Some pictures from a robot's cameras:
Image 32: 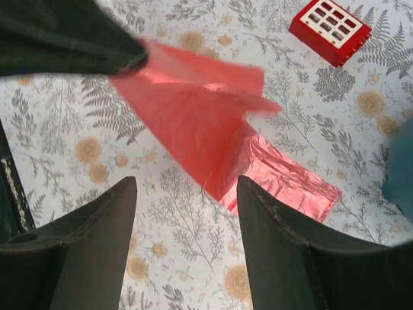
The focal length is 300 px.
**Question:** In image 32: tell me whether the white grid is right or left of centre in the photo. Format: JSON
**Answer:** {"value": "right"}

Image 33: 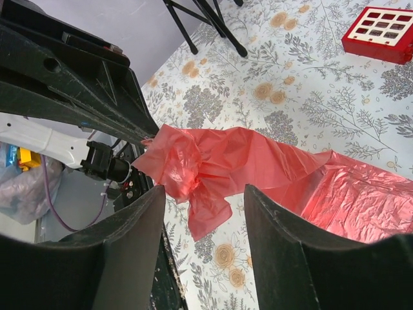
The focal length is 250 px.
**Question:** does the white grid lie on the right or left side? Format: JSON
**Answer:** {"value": "right"}

